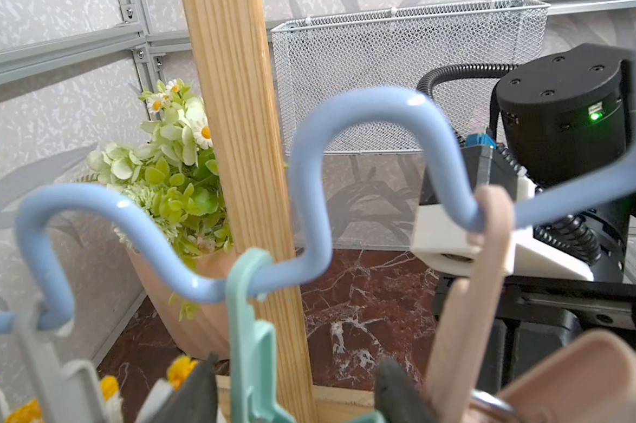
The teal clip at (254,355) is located 1.6 cm from the end effector's fingertips.
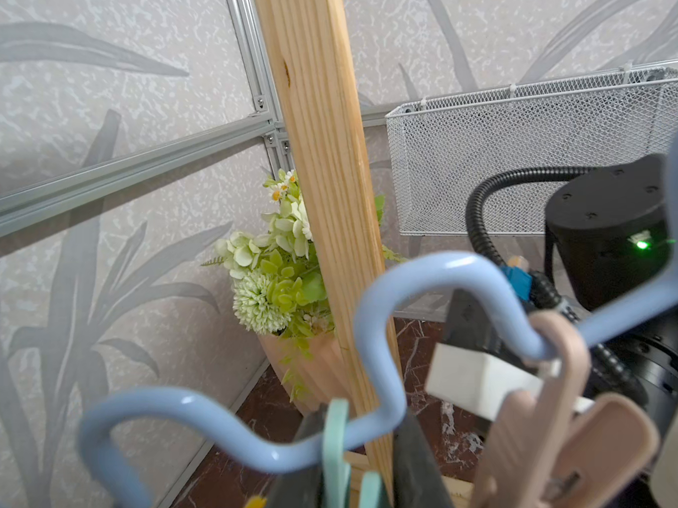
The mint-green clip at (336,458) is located 2.9 cm from the end effector's fingertips.
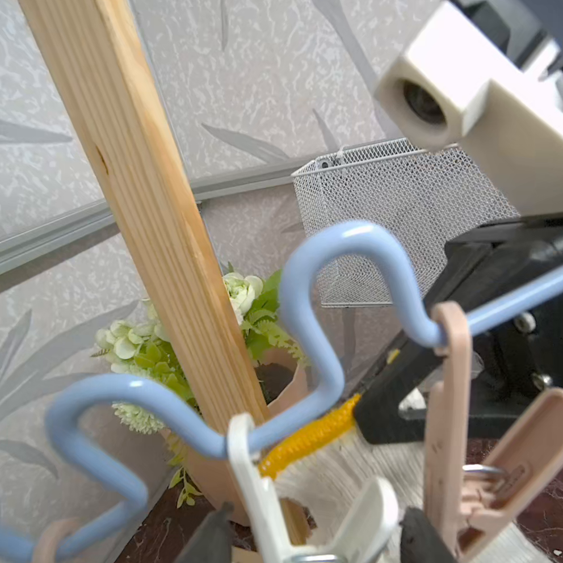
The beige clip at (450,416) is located 4.5 cm from the end effector's fingertips.
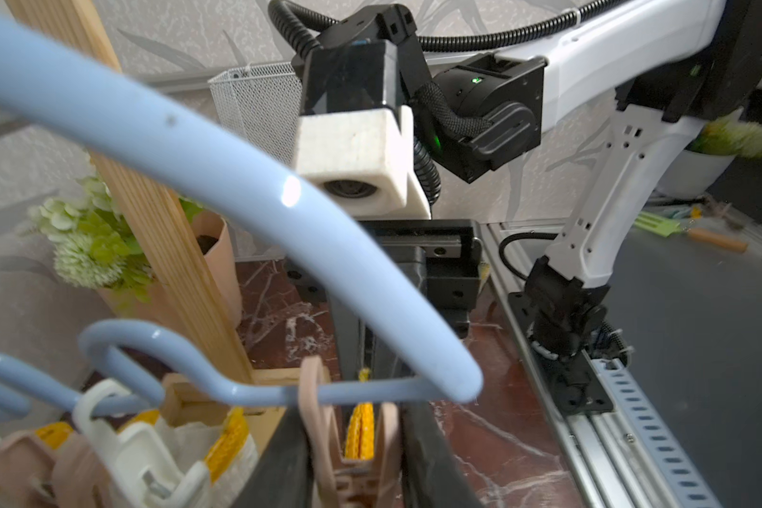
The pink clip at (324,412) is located 2.4 cm from the end effector's fingertips.
